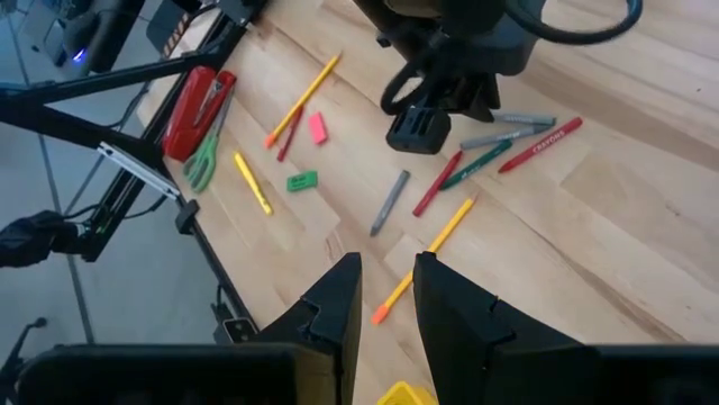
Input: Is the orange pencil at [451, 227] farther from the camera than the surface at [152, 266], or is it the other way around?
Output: the surface at [152, 266]
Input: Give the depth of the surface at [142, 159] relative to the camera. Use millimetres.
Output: 676 millimetres
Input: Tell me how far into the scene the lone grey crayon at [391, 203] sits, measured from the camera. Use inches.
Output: 17.0 inches
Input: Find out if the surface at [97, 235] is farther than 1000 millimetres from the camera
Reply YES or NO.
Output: NO
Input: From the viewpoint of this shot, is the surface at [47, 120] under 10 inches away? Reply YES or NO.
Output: NO
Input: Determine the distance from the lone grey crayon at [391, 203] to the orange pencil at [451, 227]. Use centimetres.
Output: 7.9 centimetres
